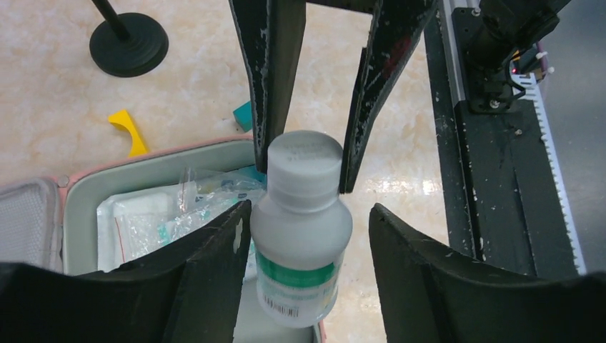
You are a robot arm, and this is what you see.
Euclidean the black stand at pixel 128,44–the bottle at pixel 304,236: 18.5 inches
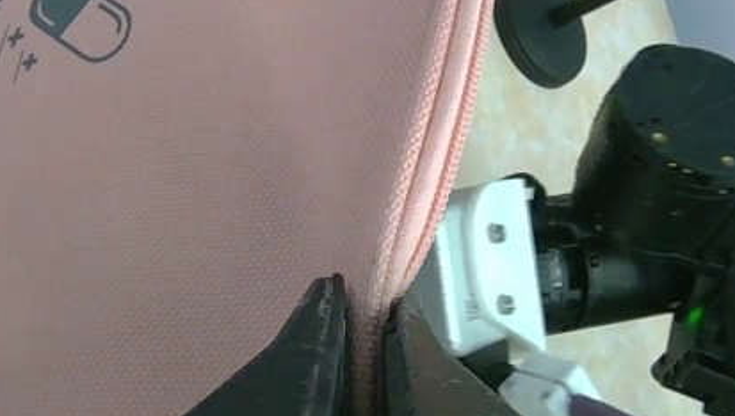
Euclidean the medicine kit at pixel 182,137–the spot at 340,344: 2.9 inches
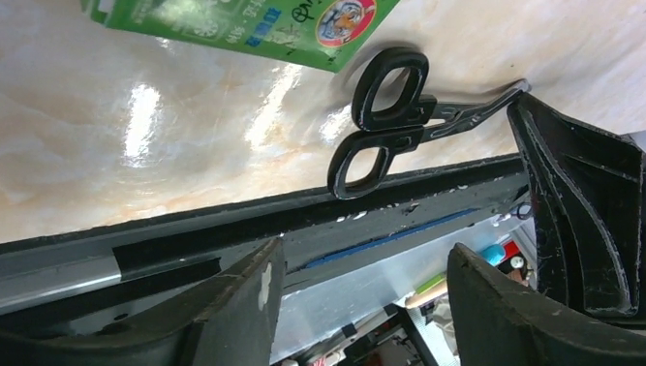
Euclidean the spot at 44,267–the green printed carton at pixel 255,6: 5.9 inches
